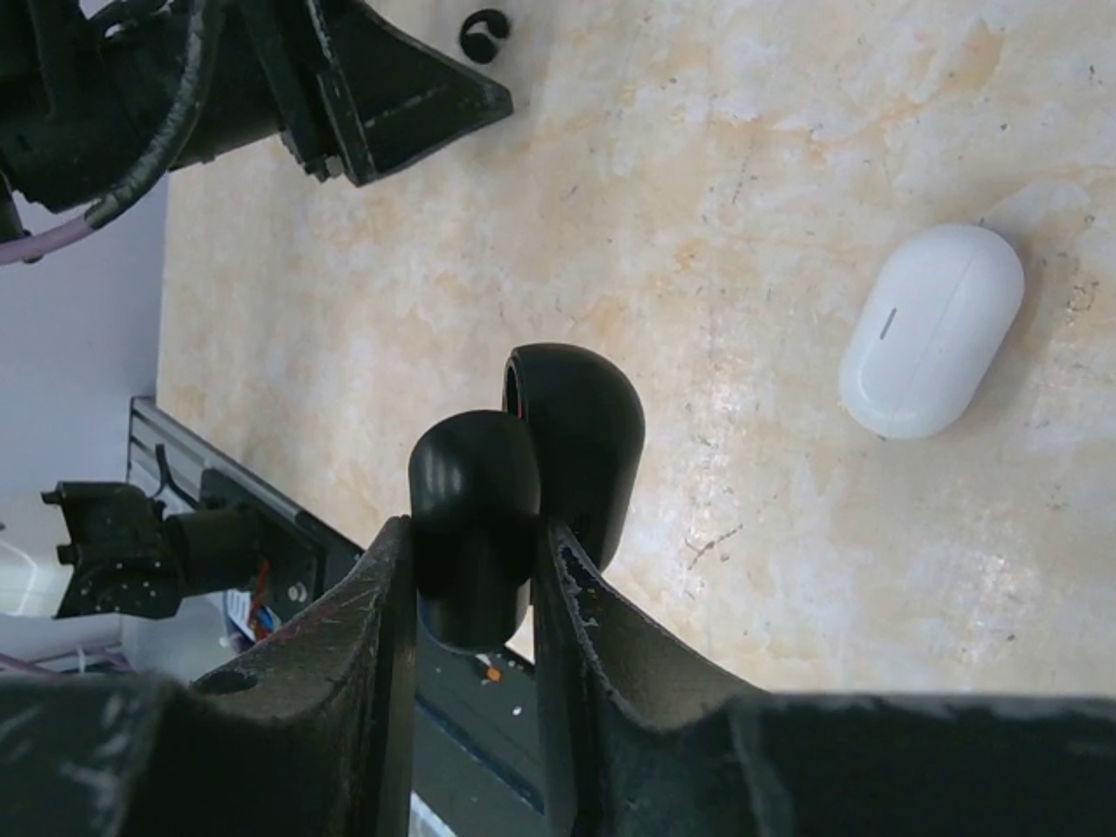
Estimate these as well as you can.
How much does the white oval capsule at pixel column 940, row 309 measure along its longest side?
6.6 centimetres
